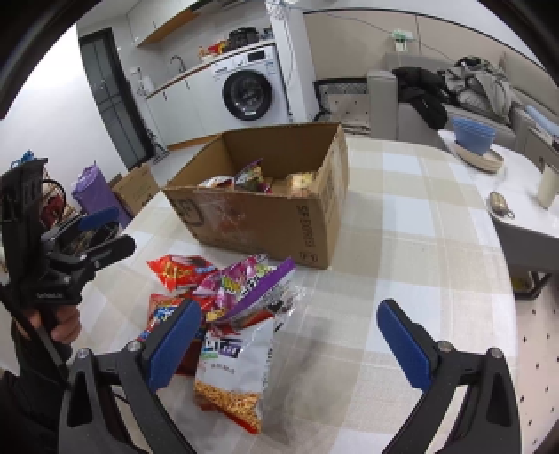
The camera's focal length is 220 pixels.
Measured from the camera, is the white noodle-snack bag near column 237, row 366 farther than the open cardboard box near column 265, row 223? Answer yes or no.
No
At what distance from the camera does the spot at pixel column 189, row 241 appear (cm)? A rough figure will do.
28cm
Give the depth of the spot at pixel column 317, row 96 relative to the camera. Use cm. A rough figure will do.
172cm
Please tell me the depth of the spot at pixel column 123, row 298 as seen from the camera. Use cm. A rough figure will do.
23cm
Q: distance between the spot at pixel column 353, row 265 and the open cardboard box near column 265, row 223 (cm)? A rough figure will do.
10cm
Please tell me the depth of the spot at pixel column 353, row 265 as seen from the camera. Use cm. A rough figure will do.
21cm
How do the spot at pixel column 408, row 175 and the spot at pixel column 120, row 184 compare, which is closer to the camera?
The spot at pixel column 408, row 175
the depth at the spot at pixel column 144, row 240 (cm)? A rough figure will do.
31cm
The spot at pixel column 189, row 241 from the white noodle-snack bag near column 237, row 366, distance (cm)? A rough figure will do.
21cm
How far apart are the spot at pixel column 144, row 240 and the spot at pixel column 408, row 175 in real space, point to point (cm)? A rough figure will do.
46cm
